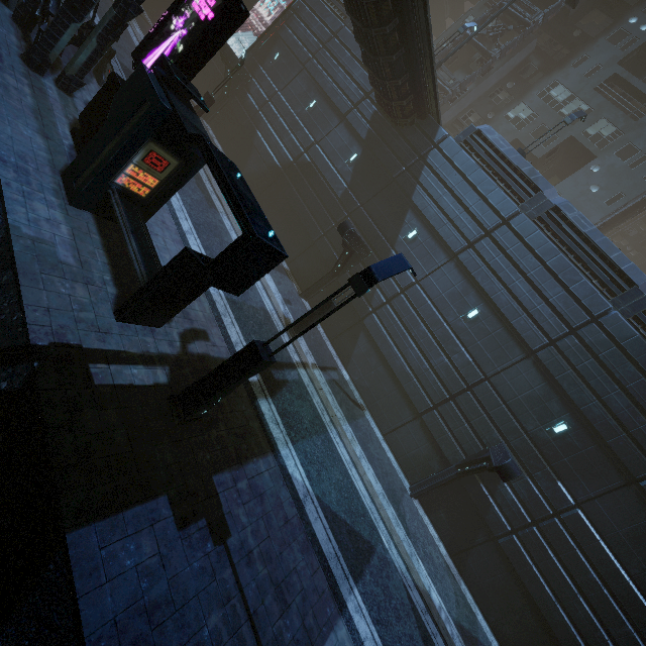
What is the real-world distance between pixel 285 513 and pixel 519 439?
11841 millimetres

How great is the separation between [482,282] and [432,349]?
4170mm

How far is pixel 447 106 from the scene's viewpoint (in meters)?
31.5

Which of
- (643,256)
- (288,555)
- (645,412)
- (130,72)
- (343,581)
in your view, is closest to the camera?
(288,555)

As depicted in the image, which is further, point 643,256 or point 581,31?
point 643,256

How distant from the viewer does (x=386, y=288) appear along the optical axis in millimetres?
18078

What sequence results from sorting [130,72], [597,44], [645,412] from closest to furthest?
1. [645,412]
2. [130,72]
3. [597,44]

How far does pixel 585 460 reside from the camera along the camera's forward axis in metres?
13.7

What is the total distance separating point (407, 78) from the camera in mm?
15828

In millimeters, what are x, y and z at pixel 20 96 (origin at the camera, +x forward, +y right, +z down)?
(8727, -8168, -6122)

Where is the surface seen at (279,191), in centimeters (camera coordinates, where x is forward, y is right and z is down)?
(2242, -305, -914)

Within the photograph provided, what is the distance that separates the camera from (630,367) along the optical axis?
526 inches

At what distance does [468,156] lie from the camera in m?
17.3

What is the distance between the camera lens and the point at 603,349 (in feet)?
45.3

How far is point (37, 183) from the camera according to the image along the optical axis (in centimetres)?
744

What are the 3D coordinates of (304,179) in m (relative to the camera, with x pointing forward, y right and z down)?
(21.48, -1.24, -9.57)

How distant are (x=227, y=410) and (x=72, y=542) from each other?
13.6ft

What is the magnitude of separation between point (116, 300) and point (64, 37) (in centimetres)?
884

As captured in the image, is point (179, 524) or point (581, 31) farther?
point (581, 31)

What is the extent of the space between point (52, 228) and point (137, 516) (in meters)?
6.21

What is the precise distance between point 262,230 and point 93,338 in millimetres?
3920

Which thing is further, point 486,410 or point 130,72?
point 130,72

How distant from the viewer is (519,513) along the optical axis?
14148mm
